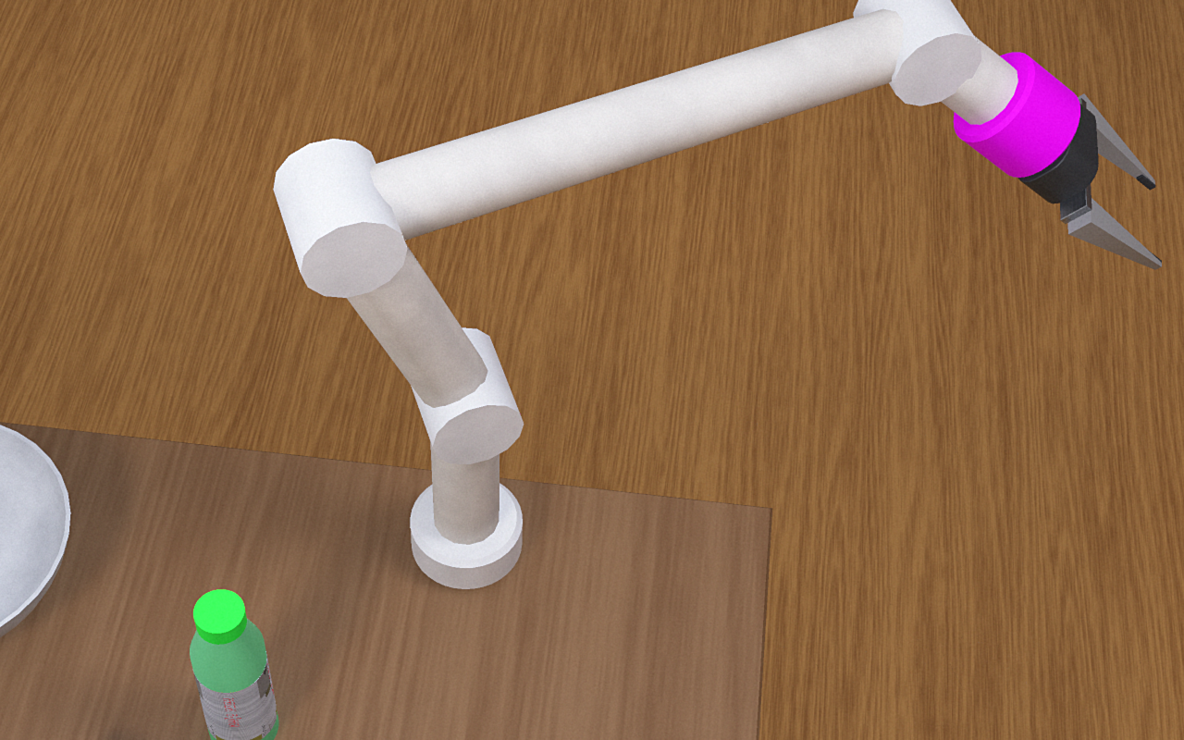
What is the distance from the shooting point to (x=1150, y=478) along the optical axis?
2382 mm

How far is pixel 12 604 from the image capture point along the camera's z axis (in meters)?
1.286

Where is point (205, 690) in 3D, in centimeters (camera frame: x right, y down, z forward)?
(-23.6, 19.5, 117.3)

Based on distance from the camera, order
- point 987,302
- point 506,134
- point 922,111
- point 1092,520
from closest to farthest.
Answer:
point 506,134 → point 1092,520 → point 987,302 → point 922,111

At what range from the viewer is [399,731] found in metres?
1.250

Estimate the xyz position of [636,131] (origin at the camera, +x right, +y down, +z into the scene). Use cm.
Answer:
(2.6, -13.5, 109.4)

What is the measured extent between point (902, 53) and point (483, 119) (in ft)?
5.247

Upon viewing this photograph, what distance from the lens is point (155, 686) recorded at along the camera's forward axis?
49.73 inches

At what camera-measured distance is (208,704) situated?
1188 mm

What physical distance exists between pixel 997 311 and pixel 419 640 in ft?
4.694

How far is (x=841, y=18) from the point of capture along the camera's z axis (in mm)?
2883

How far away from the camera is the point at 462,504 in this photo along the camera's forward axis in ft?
4.140

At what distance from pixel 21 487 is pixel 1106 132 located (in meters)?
0.779

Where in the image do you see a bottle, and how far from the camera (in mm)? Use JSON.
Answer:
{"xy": [232, 671], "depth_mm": 1153}

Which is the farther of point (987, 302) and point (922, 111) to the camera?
point (922, 111)

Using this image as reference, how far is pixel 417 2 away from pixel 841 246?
0.757 m

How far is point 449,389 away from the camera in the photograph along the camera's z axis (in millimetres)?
1158

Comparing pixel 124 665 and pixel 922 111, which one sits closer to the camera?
pixel 124 665
